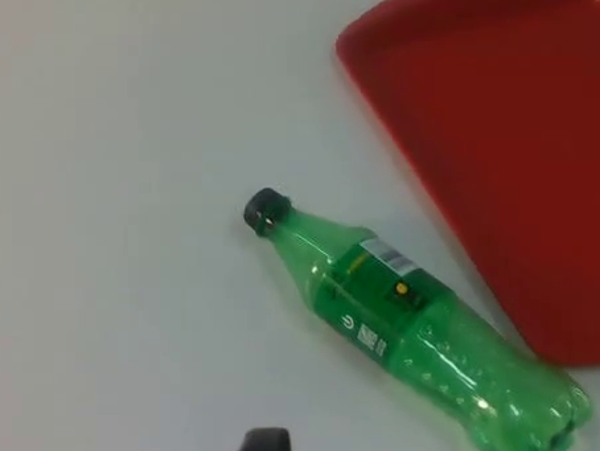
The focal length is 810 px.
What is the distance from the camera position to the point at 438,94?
0.636 metres

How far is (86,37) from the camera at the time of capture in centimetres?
68.7

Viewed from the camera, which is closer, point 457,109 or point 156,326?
point 156,326

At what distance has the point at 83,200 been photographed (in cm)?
56.8

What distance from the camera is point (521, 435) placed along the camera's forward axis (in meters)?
0.417

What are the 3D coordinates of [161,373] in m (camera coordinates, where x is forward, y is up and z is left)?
(0.479, -0.088, 0.082)

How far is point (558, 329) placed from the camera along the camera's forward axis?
1.625ft

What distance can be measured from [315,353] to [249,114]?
0.718 ft

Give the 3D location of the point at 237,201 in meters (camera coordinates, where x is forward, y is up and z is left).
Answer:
(0.567, 0.017, 0.044)

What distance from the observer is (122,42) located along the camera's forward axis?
682 mm

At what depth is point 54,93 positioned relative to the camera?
641mm

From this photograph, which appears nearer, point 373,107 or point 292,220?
point 292,220

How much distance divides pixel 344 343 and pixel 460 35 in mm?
318

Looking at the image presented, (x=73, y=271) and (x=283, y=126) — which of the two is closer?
(x=73, y=271)

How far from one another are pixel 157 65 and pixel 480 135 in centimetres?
26.3

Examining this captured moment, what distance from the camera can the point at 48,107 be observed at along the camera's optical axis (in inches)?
24.82

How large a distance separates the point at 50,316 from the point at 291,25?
331mm

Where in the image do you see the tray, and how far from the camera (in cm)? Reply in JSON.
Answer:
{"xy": [545, 127], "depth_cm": 61.1}
